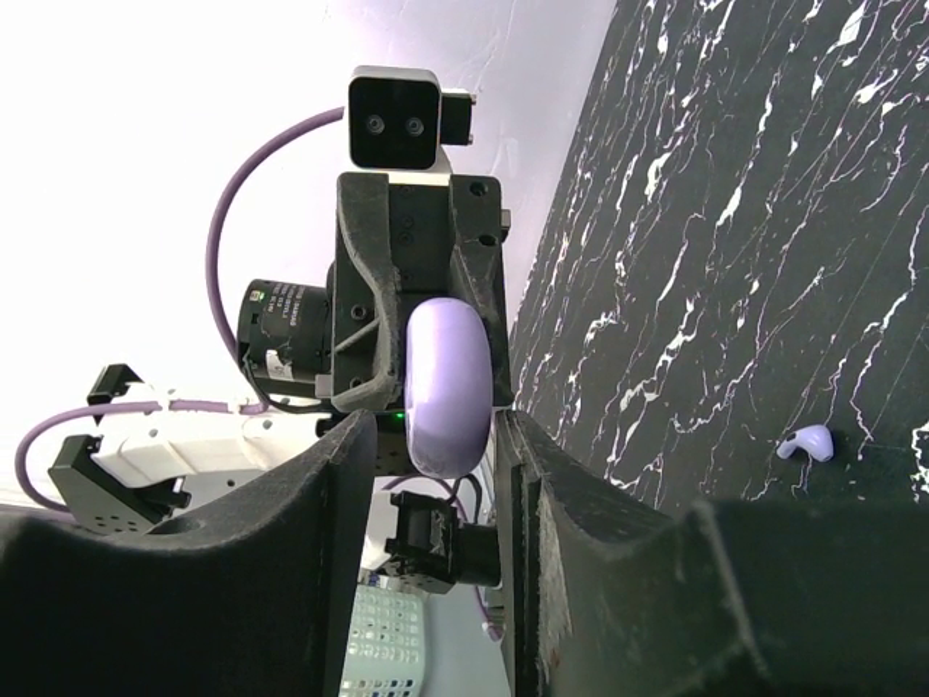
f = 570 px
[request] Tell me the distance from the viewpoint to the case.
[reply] 13.8 centimetres
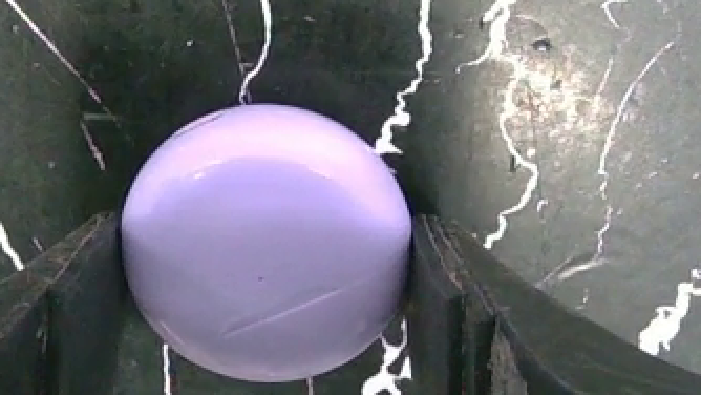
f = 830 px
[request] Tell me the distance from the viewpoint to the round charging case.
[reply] 12.8 centimetres
